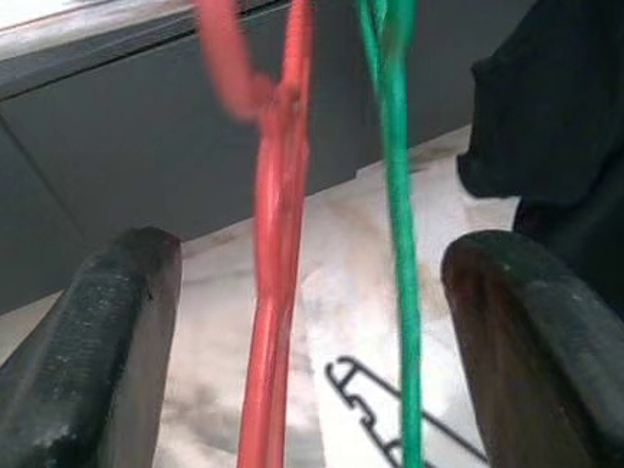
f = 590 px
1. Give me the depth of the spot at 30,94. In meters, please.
0.51
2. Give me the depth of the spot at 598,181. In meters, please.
0.43
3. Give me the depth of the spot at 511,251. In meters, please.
0.08
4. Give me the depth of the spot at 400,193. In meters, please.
0.15
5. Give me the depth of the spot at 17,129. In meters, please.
0.53
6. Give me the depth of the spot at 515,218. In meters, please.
0.53
